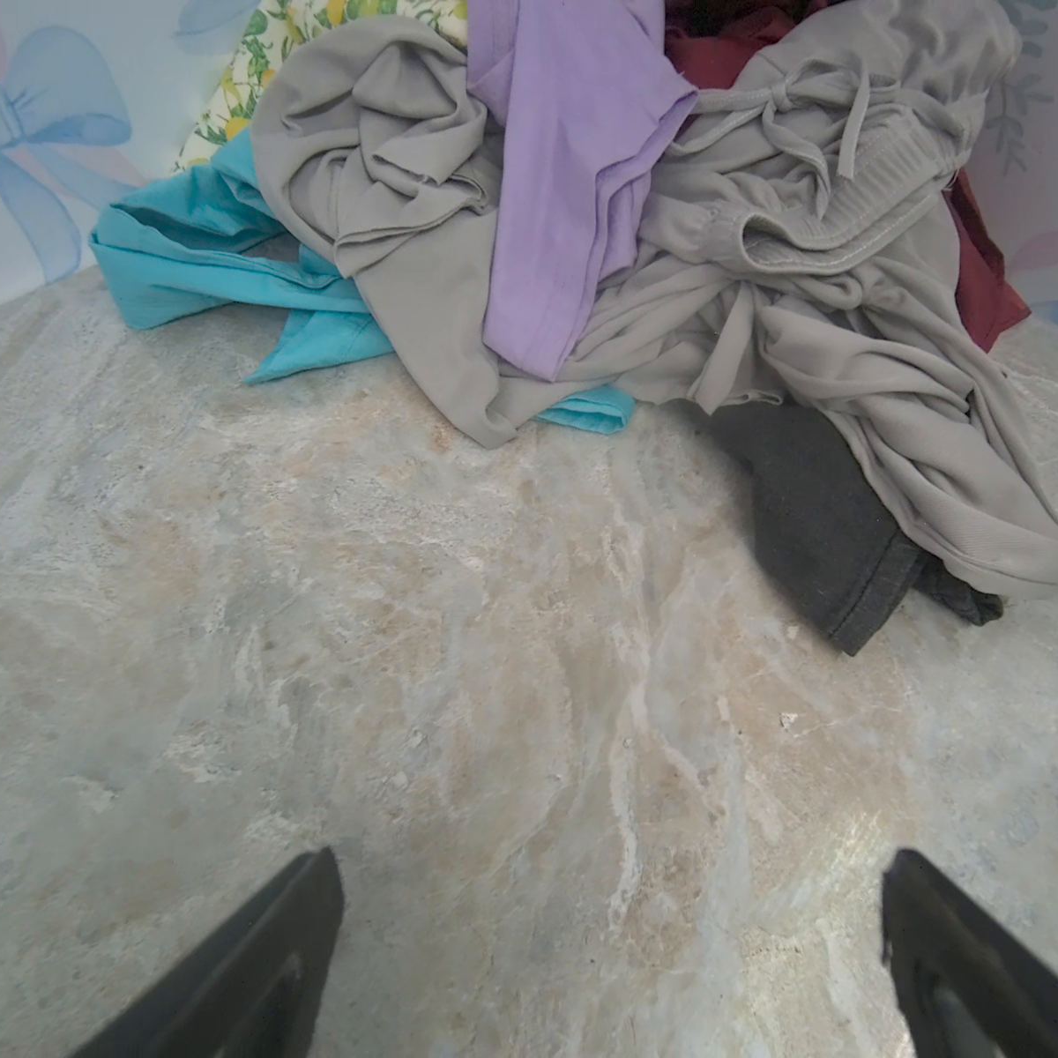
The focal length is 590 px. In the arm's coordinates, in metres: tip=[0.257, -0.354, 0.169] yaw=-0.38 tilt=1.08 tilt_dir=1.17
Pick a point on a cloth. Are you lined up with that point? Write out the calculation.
Cloth: at (578, 82)
Going straight down, the gripper lands at: (589, 943)
Error right in the picture: about -0.012 m
Error up in the picture: about 0.377 m
Picture right, in the arm's axes = (cos(yaw), sin(yaw)) = (cos(-0.38), sin(-0.38)) = (0.929, -0.371)
Picture up, in the arm's axes = (-sin(yaw), cos(yaw)) = (0.371, 0.929)
Move = error right * picture right + error up * picture up = -0.012 * (0.929, -0.371) + 0.377 * (0.371, 0.929) = (0.129, 0.355) m
New position = tip + move = (0.257, -0.354) + (0.129, 0.355) = (0.386, 0.001) m
Length of the move = sqrt(0.129^2 + 0.355^2) = 0.378 m
Lined up (within 0.02 m)? 0.378 >= 0.02, so no
